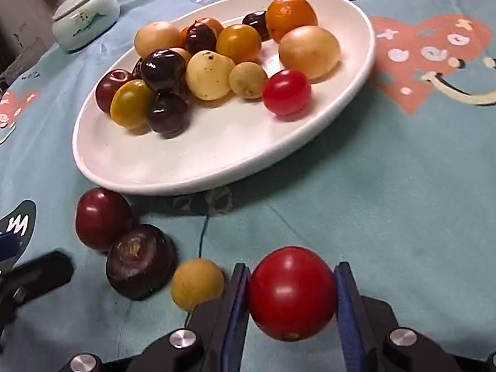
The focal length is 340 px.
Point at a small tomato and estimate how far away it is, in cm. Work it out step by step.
Position in the image: (292, 294)
Endpoints: (284, 246), (299, 340)
Size in pixels = √((299 − 284)² + (340 − 246)²) = 95 px
Physical size ≈ 3.1 cm
Distance from the camera = focal length × physical size / size in pixels = 340 × 3.1 / 95 = 11.1 cm
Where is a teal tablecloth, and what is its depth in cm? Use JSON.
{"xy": [495, 213], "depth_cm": 15.6}
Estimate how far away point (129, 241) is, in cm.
18.0
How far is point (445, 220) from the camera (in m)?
0.16
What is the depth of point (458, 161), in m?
0.18
